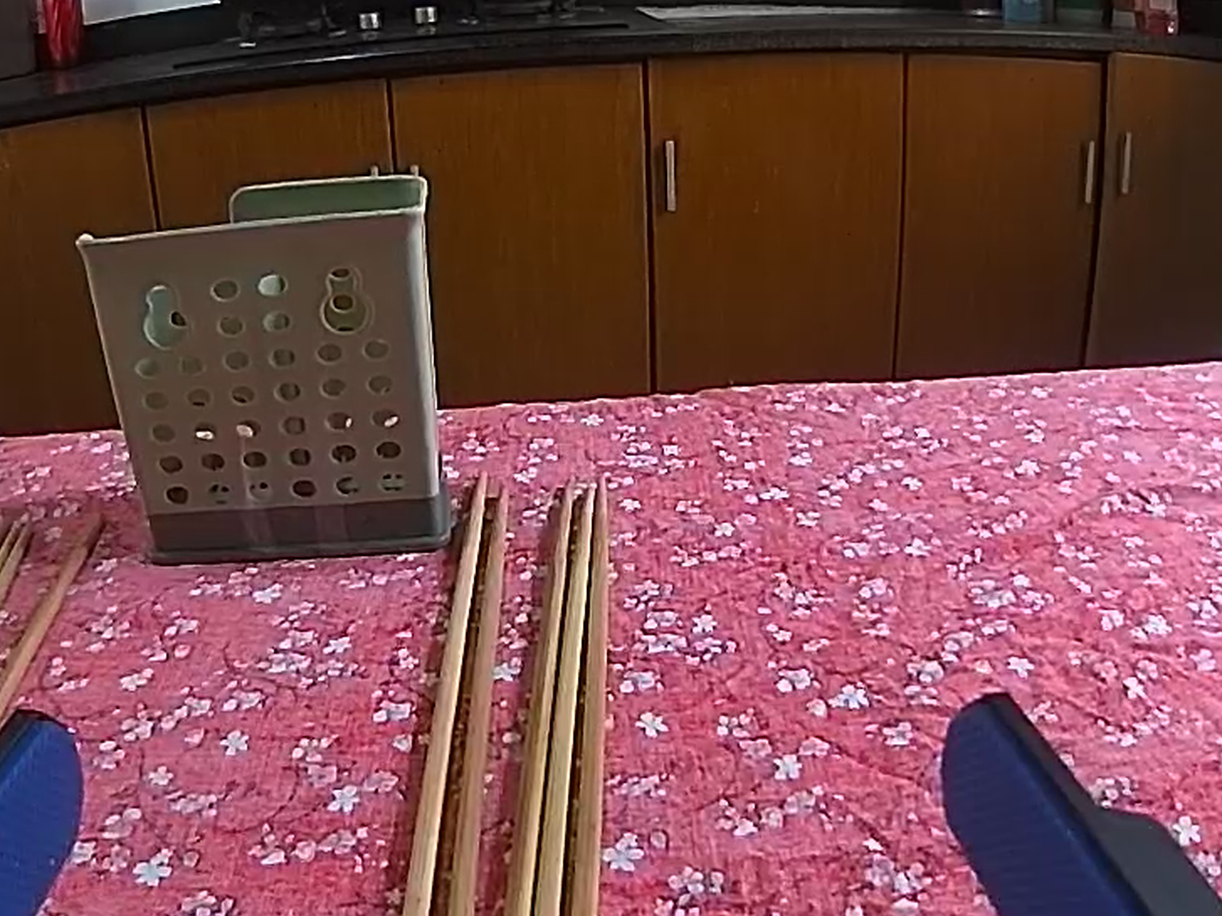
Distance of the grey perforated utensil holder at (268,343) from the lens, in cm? 38.4
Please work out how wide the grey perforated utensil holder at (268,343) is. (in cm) 12.6
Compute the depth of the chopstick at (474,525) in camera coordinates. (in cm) 42.9
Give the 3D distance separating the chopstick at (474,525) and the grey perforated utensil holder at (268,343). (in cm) 11.4
